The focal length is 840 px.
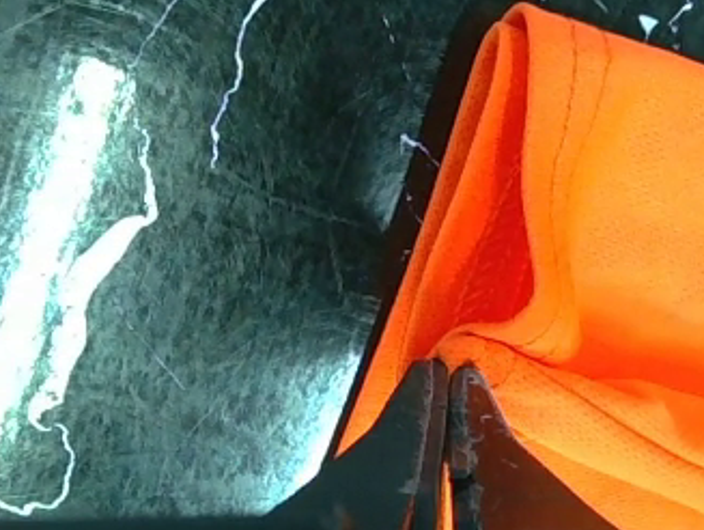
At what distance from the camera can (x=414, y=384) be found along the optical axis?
129mm

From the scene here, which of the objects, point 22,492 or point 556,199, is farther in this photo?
point 22,492

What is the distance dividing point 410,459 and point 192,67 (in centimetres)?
9.0

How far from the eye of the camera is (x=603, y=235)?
15.8cm

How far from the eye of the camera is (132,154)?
0.160 m

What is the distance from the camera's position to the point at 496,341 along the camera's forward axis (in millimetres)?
159

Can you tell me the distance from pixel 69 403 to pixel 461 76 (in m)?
0.100

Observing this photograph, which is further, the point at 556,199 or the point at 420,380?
the point at 556,199

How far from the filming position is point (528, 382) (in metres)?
0.161

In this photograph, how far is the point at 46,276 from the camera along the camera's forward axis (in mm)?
165

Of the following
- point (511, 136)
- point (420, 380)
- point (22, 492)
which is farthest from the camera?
point (22, 492)

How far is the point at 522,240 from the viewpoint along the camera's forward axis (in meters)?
0.155

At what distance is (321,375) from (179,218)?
43mm

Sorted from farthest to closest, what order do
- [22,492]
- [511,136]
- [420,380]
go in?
1. [22,492]
2. [511,136]
3. [420,380]

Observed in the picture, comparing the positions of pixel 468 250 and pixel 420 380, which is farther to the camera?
pixel 468 250

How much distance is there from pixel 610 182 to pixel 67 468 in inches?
4.82

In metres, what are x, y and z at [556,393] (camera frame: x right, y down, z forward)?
(0.041, 0.026, 0.163)

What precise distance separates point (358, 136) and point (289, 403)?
0.057 metres

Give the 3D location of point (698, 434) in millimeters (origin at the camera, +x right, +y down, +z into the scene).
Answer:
(73, 36, 169)

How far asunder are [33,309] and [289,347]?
4.9cm

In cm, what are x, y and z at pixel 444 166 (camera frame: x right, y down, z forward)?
(1.8, -1.9, 16.1)

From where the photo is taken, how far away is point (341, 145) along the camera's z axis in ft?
0.533

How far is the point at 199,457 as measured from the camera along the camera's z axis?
0.179 m
